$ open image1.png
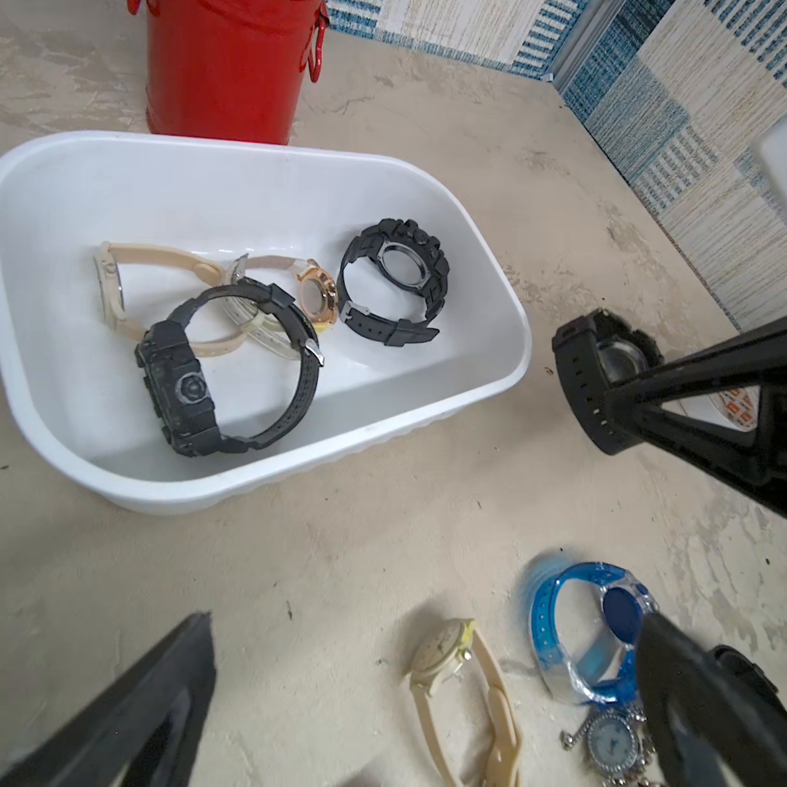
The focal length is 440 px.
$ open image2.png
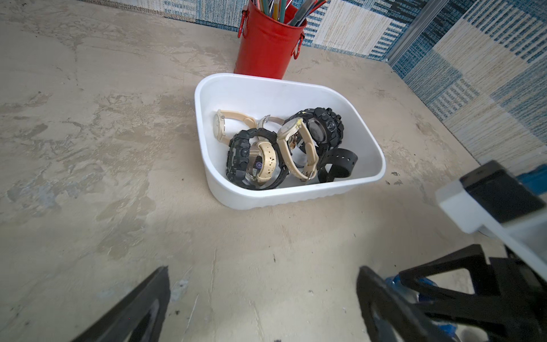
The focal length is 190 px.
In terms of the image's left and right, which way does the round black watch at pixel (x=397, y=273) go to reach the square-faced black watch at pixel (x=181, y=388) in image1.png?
left
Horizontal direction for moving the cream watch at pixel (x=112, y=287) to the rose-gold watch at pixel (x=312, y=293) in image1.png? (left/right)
right
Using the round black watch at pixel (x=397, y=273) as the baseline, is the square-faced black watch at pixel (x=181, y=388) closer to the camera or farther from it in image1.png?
closer
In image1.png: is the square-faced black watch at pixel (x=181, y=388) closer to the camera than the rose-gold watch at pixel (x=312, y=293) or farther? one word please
closer
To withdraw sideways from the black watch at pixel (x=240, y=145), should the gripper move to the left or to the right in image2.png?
right
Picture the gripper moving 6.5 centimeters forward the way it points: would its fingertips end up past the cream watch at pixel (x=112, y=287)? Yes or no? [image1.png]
no
